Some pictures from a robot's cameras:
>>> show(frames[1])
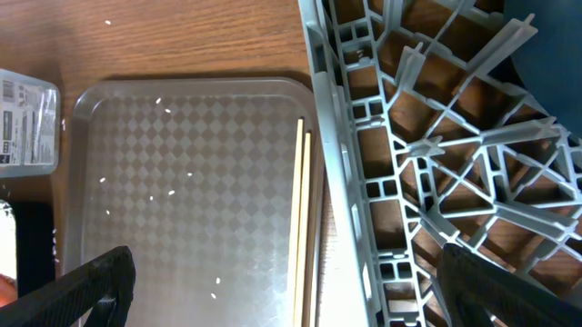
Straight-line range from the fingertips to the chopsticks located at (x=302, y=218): 0.179 m.
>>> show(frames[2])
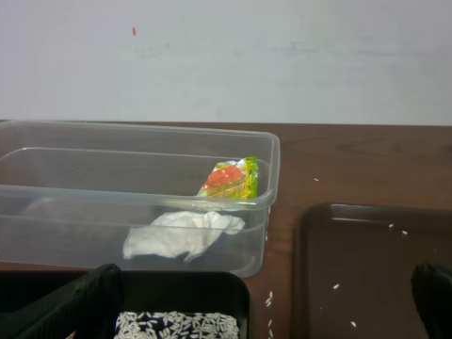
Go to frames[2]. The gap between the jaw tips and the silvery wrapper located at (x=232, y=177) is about 0.233 m.
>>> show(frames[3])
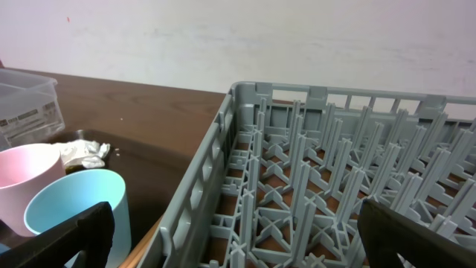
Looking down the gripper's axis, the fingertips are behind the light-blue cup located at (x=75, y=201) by 0.116 m.
